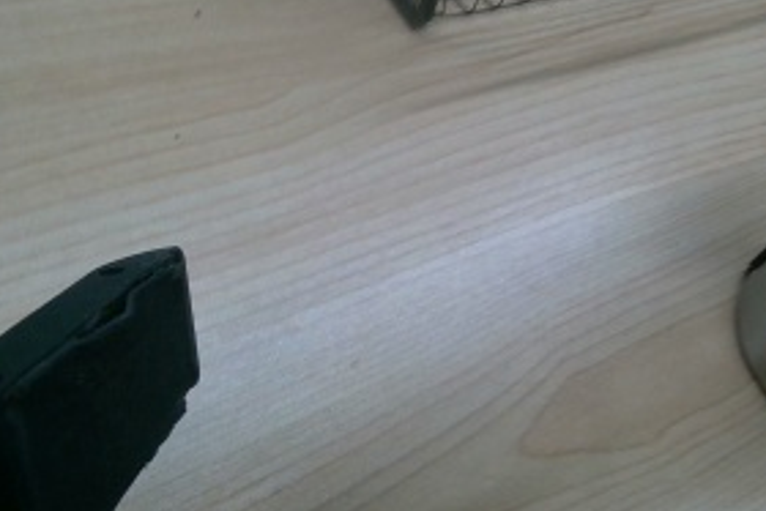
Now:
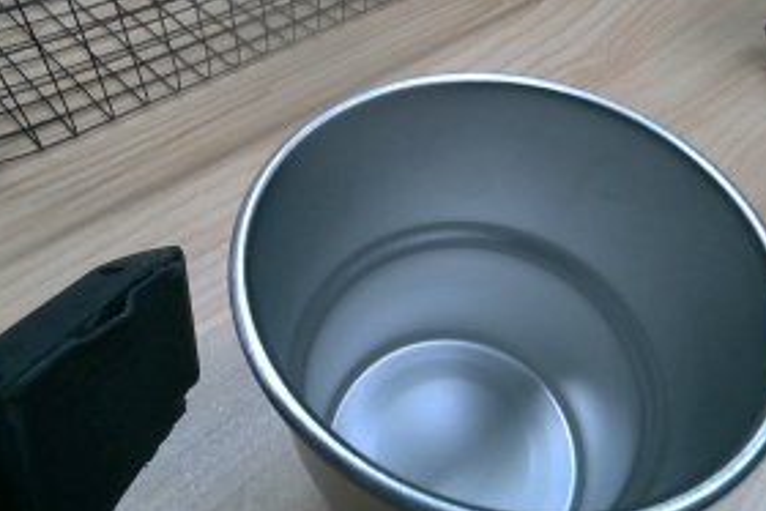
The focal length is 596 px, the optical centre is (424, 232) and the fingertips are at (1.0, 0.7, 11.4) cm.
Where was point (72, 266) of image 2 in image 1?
[505, 116]
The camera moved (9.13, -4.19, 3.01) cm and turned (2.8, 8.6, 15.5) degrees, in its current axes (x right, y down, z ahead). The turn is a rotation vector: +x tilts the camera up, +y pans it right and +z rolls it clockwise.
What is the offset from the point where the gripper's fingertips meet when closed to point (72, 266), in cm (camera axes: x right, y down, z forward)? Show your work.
Same point in image 1: (505, 116)
Lens distortion: small
With the camera's turn undone = (505, 116) rotated by (-2.8, -8.6, -15.5) degrees = (386, 141)
Disparity in x = 386 - 72 = 314 px
Pixels from centre = 386 - 424 = -38 px
Depth = (focal length * move right - pixels from centre * move ahead) / disparity = (596 * 9.13 - (-38) * 3.01) / 314 = (5441.48 - (-114.38)) / 314 = 5555.86 / 314 = 17.7 cm
Right of the camera = (x - centre x) * depth / focal length = (72 - 424) * 17.7 / 596 = -10.5 cm
Down from the camera = (y - centre y) * depth / focal length = (266 - 232) * 17.7 / 596 = 1.0 cm
Offset = (right, down, depth) - fingertips = (-10.5, 1.0, 17.7) - (1.0, 0.7, 11.4) = (-11.5, 0.3, 6.3) cm
Between the fingers? no
